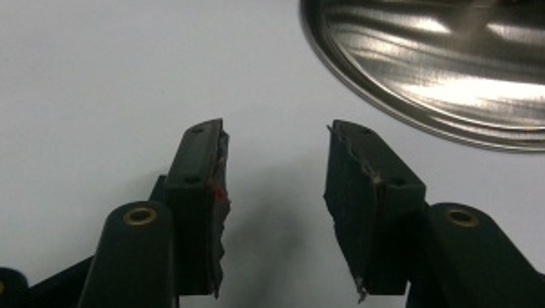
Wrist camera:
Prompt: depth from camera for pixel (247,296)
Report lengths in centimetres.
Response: 11.0 cm or so.

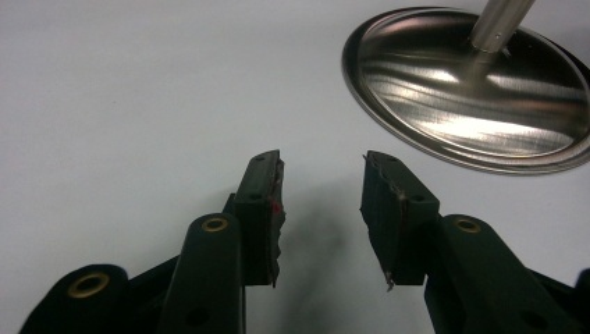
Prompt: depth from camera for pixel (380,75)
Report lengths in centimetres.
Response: 17.1 cm or so.

